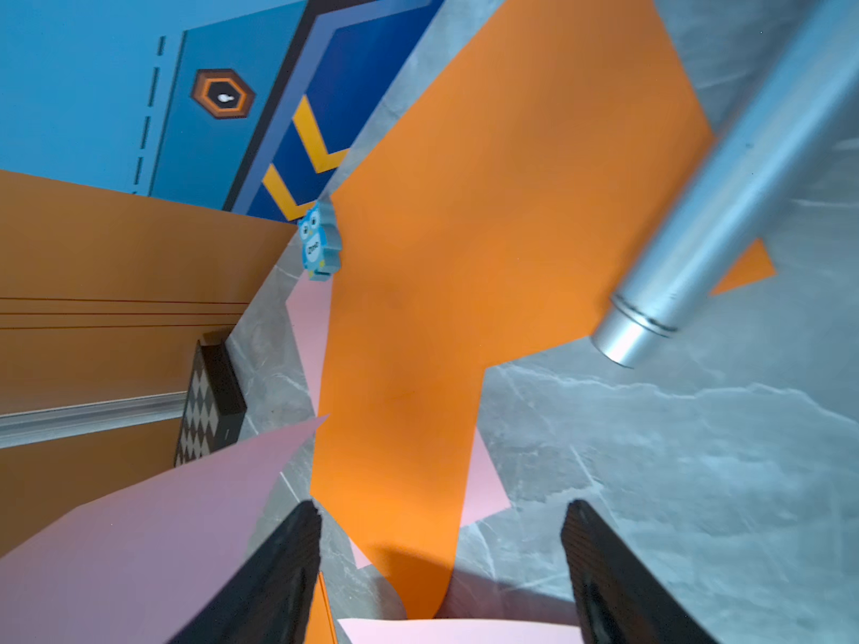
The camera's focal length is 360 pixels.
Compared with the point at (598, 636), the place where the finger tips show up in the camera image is higher.
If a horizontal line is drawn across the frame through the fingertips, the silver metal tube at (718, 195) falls above it.
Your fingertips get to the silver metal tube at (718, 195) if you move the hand 10.5 centimeters to the right, 6.4 centimeters up and 8.1 centimeters forward.
